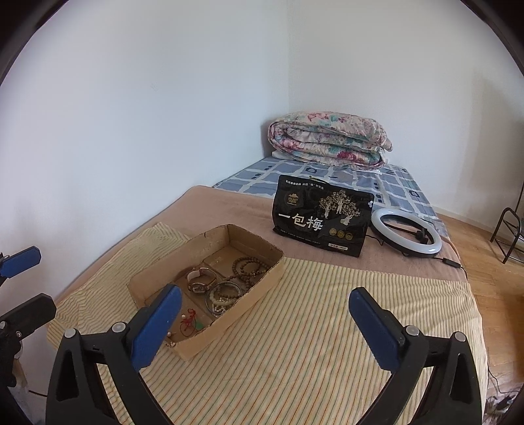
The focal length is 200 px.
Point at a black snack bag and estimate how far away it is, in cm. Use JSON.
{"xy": [323, 222], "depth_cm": 45.7}
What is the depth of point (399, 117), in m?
1.11
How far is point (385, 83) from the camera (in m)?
1.01
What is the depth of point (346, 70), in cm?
108.8
